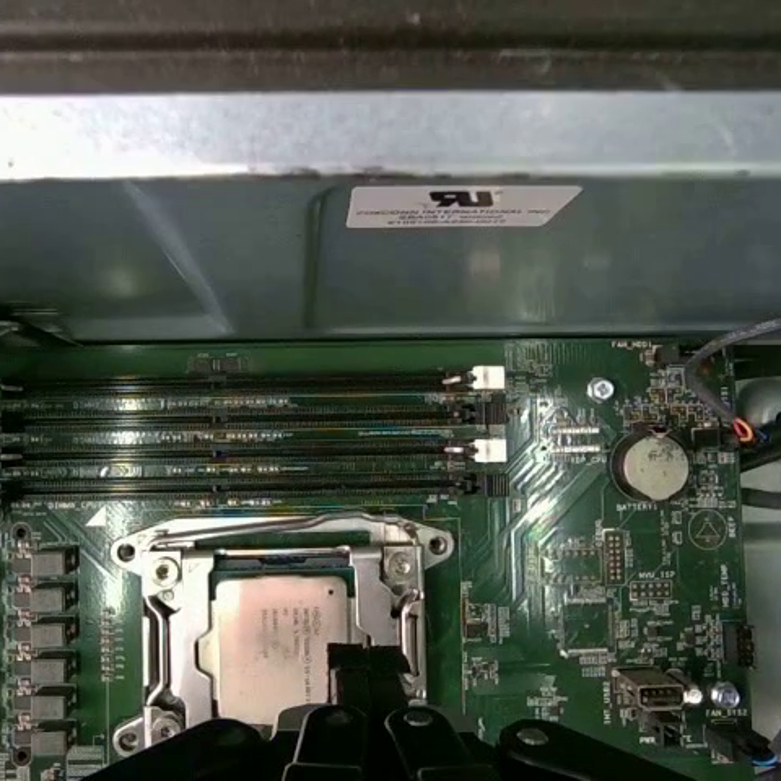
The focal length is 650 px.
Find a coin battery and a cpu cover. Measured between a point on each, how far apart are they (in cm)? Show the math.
Coin battery: pixel (651, 466), depth ≈ 19.3 cm
Cpu cover: pixel (168, 625), depth ≈ 18.8 cm
Gap across the image ≈ 15.2 cm
Depth gap = 19.3 − 18.8 = 0.5 cm
Total distance = √(gap across the image² + depth gap²) = √(15.2² + 0.5²) = 15.2 cm
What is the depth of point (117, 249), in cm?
11.6
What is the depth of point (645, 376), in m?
0.200
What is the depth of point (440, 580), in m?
0.196
